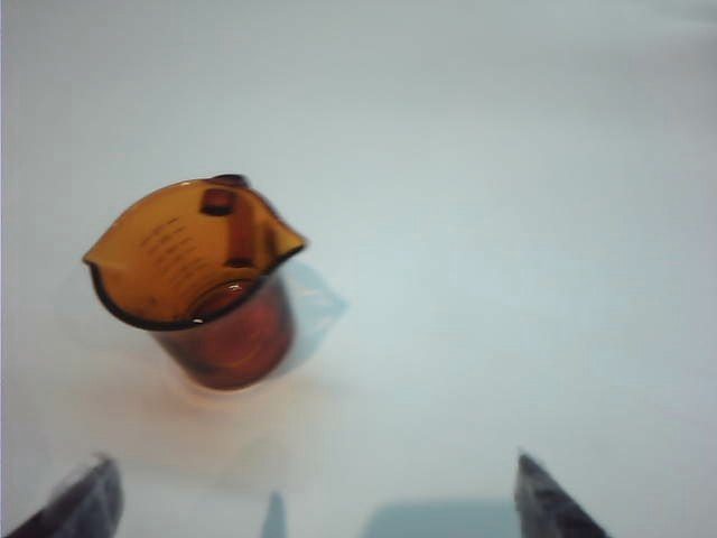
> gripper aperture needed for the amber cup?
0.054 m
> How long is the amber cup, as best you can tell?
0.079 m
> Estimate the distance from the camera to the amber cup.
0.196 m
